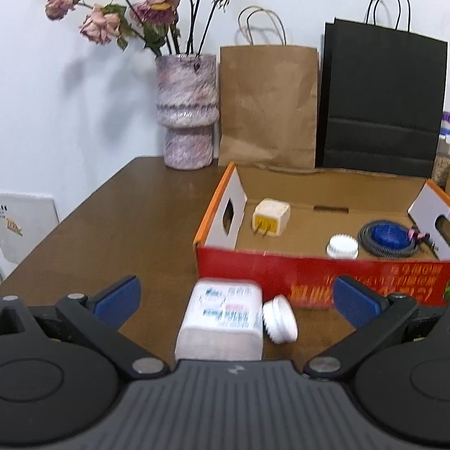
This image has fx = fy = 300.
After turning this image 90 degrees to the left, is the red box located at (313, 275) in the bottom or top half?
top
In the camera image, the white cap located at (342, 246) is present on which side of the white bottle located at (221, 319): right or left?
right
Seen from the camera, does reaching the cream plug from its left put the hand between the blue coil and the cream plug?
no
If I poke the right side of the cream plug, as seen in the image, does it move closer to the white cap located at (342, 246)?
no
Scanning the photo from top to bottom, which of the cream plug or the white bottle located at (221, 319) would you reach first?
the cream plug
